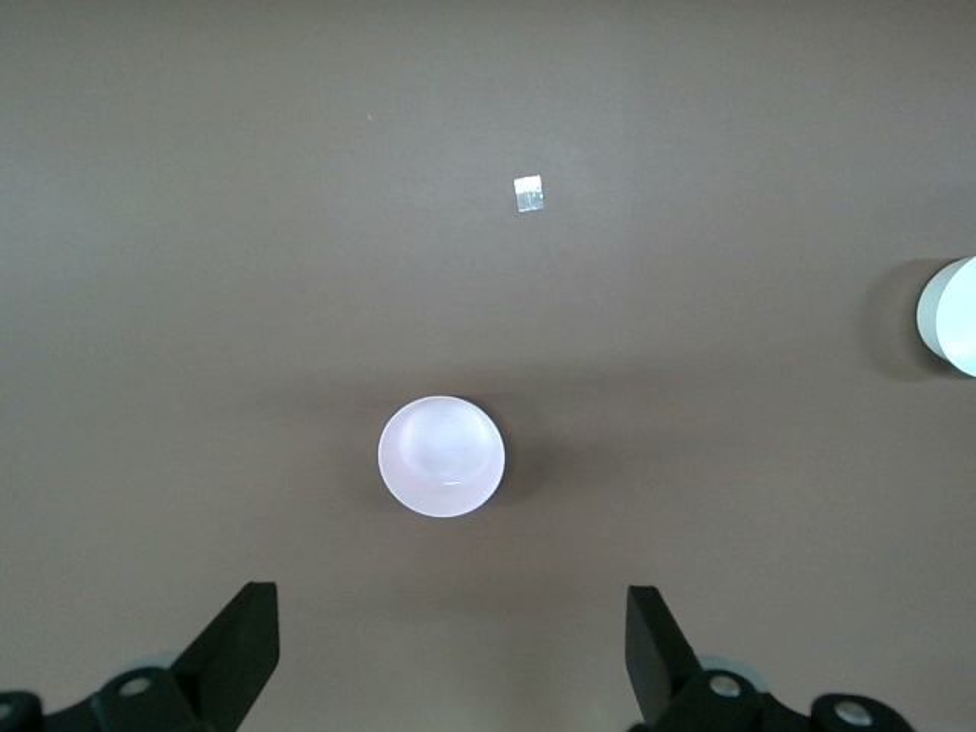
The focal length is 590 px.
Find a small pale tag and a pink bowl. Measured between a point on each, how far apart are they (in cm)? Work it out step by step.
Small pale tag: pixel (531, 195), depth ~ 55.2 cm
Pink bowl: pixel (441, 456), depth ~ 60.2 cm
Offset across the image ~ 26.6 cm
Depth offset = 60.2 - 55.2 = 5.0 cm
Distance = sqrt(offset across the image**2 + depth offset**2) = sqrt(26.6**2 + 5.0**2) = 27.1 cm
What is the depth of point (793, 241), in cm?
55.3
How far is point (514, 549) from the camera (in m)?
0.619
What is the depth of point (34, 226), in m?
0.570
